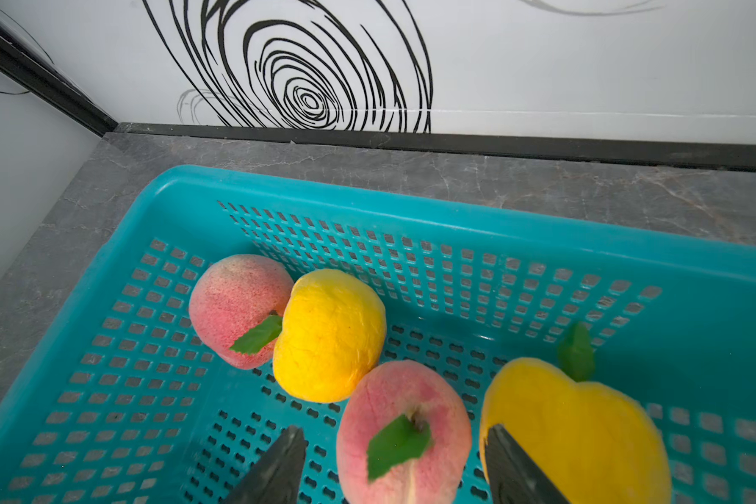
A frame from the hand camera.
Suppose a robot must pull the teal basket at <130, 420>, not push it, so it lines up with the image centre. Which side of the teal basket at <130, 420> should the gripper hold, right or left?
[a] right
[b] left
a
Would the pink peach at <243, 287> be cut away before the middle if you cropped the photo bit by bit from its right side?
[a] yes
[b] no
b
